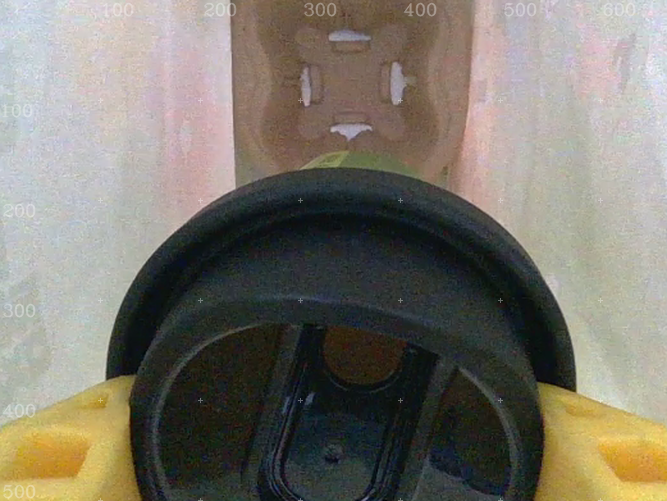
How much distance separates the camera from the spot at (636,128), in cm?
26.2cm
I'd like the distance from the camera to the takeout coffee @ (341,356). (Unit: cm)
8.9cm
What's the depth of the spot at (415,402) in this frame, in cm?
8.4cm
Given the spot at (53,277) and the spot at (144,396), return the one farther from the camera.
The spot at (53,277)
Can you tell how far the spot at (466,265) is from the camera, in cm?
8.7cm
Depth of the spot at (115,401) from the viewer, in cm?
8.5cm
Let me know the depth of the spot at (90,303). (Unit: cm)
30.2cm
